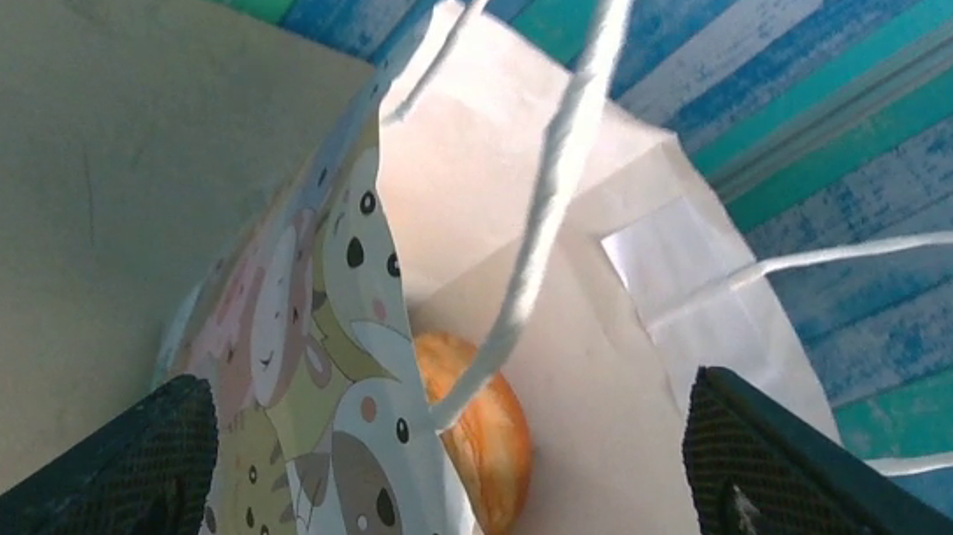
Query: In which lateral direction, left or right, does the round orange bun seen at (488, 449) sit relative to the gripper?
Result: Right, judging by the image.
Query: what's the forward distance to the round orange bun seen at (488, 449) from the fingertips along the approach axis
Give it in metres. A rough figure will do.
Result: 0.12 metres from the fingertips.
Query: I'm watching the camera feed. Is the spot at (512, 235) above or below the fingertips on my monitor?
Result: In the image, the spot at (512, 235) is above the fingertips.
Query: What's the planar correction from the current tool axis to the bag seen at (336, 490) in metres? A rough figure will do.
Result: Jog 0.02 metres to the left and 0.05 metres down.
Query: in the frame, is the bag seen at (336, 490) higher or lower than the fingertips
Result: In the frame, the bag seen at (336, 490) appears lower than the fingertips.
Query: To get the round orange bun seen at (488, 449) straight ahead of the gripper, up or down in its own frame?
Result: In the gripper's own frame, the vertical direction toward the round orange bun seen at (488, 449) is down.
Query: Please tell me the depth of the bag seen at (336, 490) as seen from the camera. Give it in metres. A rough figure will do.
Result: Roughly 0.15 metres from the viewpoint.
